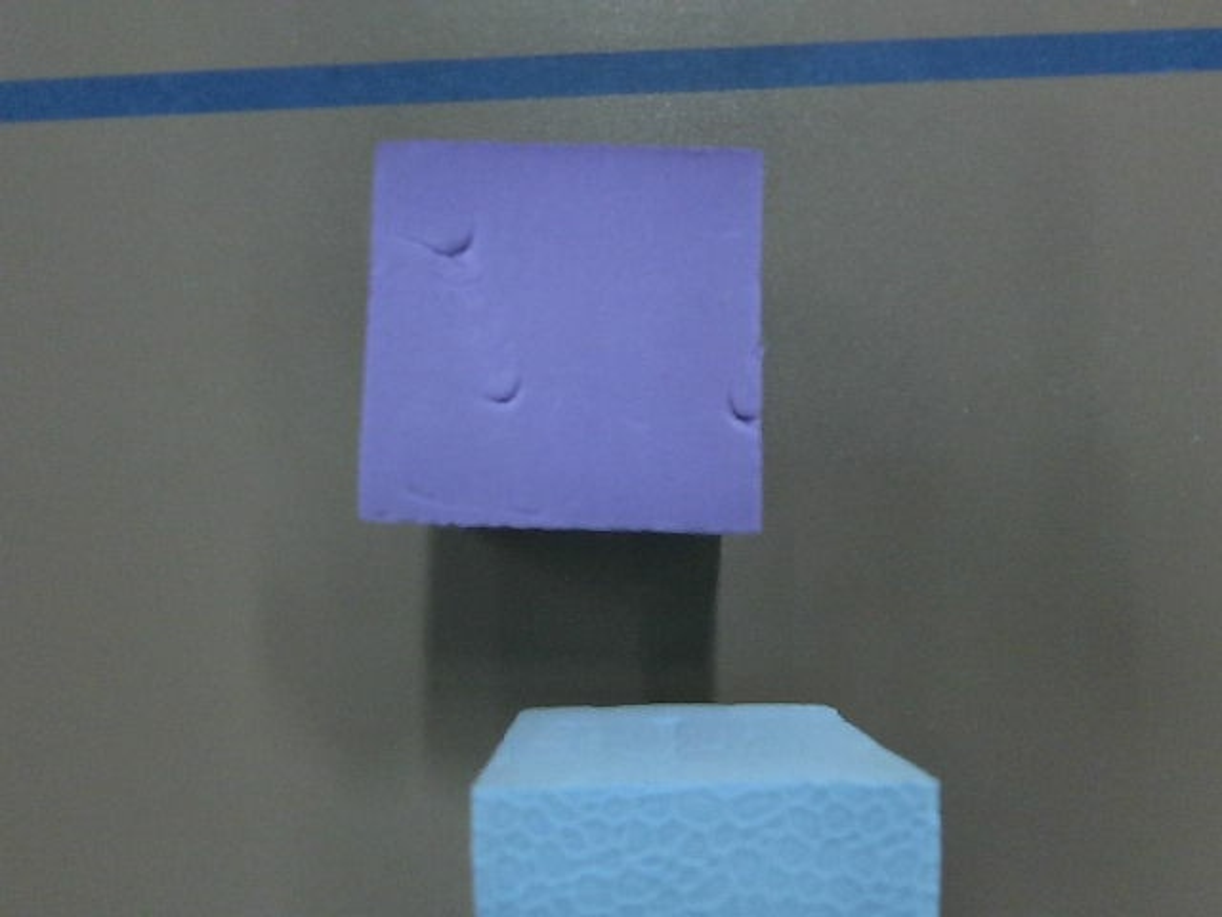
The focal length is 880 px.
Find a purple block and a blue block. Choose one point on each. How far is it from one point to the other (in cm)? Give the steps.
Purple block: at (562, 337), depth ~ 13.6 cm
Blue block: at (701, 810), depth ~ 10.8 cm
Offset across the image ~ 6.5 cm
Depth offset = 13.6 - 10.8 = 2.8 cm
Total distance = sqrt(offset across the image**2 + depth offset**2) = sqrt(6.5**2 + 2.8**2) = 7.1 cm
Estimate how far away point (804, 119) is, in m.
0.200
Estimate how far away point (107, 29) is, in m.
0.206
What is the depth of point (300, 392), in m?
0.198
